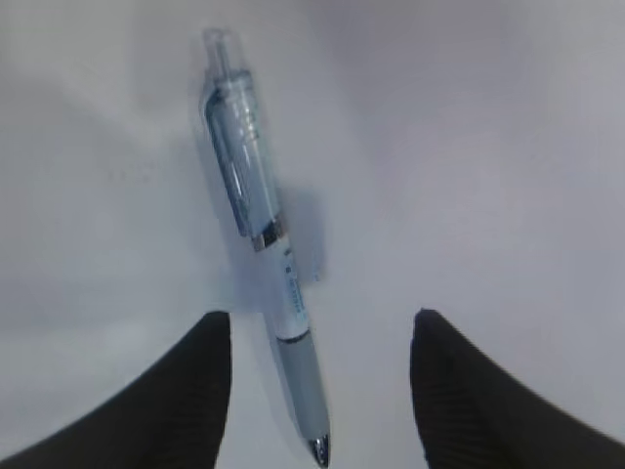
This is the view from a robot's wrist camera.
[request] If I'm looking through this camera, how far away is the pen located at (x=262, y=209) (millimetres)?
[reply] 142 millimetres.
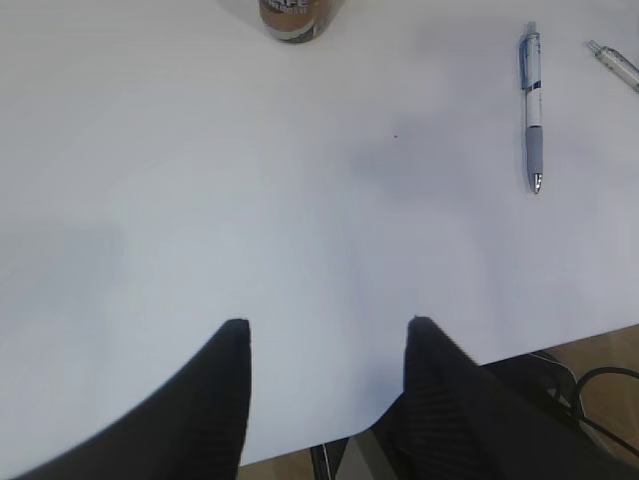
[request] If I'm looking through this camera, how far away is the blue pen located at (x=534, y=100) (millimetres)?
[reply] 409 millimetres.
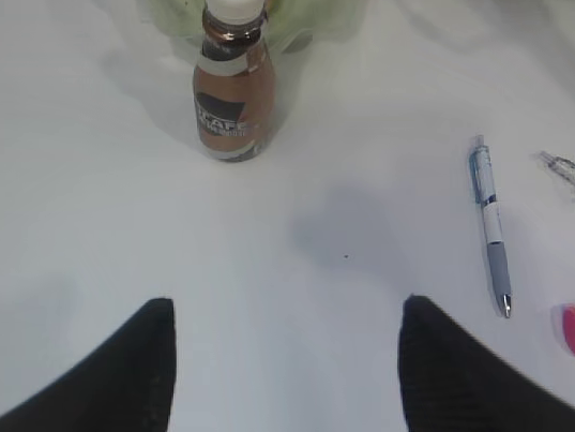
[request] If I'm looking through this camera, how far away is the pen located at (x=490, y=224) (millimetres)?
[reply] 411 millimetres.
